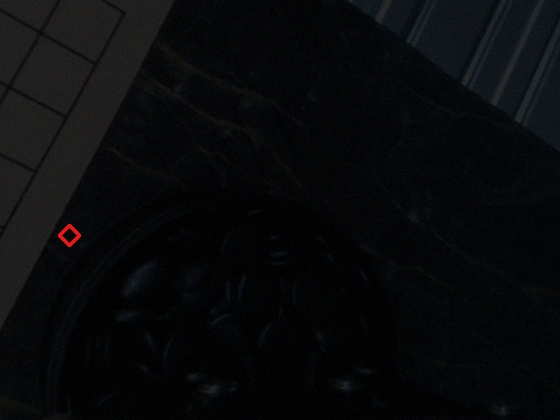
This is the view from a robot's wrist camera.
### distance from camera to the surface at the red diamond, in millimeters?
About 270 mm.

